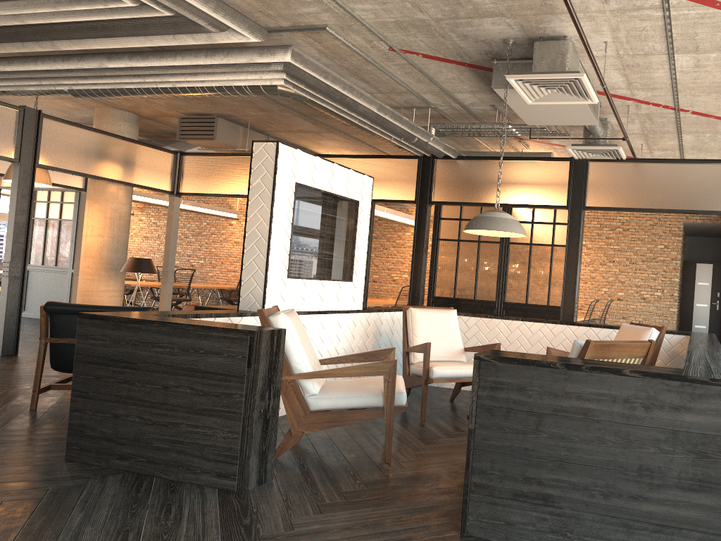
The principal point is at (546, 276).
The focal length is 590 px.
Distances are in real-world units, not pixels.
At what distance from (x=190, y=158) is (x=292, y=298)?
5132mm

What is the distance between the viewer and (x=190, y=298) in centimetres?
1135

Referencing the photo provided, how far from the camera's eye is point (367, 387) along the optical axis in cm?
375

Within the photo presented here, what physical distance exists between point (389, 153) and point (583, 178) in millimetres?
3784

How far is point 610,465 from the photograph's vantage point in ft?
8.23

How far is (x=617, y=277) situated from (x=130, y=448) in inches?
362

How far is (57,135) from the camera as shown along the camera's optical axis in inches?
269

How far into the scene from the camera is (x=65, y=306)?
434 cm

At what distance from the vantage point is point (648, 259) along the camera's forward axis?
37.4ft

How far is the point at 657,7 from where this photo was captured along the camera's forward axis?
3958mm

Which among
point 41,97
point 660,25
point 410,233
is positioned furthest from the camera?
point 410,233

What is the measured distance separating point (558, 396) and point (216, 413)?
182cm

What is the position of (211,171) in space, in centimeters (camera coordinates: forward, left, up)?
(825, 472, 148)

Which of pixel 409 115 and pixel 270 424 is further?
pixel 409 115

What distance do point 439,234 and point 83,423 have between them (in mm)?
5504

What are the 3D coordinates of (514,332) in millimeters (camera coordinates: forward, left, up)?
(6243, 338, -601)

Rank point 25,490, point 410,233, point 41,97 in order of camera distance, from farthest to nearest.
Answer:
point 410,233 > point 41,97 > point 25,490

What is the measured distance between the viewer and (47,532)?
2.41 metres

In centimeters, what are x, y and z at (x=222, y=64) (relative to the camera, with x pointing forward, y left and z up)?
(462, 256, 167)

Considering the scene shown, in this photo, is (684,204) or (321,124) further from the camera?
(321,124)

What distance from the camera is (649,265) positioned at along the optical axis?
11.4 meters

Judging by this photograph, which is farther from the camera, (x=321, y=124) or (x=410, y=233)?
(x=410, y=233)

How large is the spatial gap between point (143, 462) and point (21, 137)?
18.1 feet
